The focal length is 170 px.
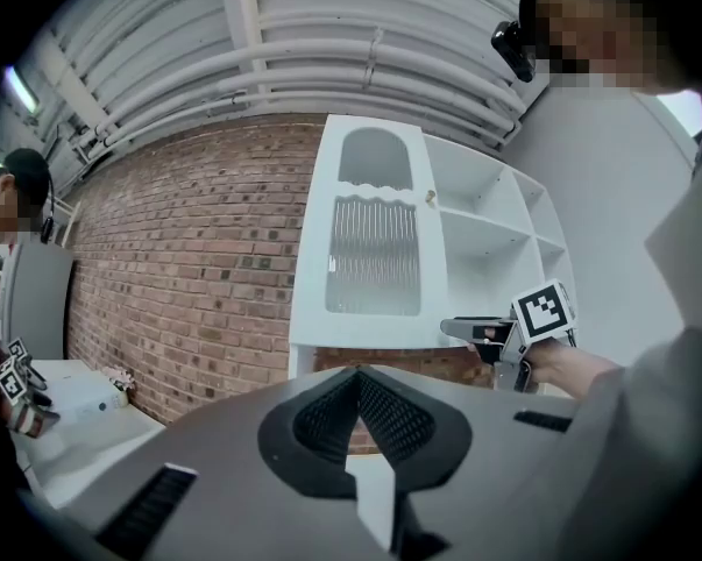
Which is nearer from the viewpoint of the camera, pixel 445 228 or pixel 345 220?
pixel 345 220

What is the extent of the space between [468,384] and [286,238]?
0.96 m

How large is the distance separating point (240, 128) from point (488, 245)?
1449mm

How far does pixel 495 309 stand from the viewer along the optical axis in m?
0.55

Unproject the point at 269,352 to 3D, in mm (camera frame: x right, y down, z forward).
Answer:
(-282, 250, 559)

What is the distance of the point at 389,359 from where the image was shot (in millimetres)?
596

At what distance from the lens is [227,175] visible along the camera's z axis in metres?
0.69

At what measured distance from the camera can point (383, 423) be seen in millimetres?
80

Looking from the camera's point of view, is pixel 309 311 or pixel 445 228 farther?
pixel 445 228

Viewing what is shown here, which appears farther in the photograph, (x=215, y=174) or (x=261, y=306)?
(x=215, y=174)

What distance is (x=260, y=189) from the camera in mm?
680

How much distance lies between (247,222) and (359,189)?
531 mm

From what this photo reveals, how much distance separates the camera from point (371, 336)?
297 millimetres

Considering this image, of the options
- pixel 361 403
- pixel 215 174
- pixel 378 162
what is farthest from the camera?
pixel 215 174

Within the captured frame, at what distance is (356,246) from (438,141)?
0.50 m

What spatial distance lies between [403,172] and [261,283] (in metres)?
0.58

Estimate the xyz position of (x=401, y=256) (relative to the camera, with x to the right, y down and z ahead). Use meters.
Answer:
(0.100, -0.048, 0.341)

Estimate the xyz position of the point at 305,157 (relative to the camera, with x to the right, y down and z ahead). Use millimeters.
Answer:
(-224, -601, 738)

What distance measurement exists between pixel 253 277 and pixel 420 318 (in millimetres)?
578

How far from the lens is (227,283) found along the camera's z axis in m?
0.59

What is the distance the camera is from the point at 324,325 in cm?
29.5

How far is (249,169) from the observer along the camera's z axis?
70.2 centimetres

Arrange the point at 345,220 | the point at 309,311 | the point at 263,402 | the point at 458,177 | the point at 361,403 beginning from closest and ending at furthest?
1. the point at 263,402
2. the point at 361,403
3. the point at 309,311
4. the point at 345,220
5. the point at 458,177
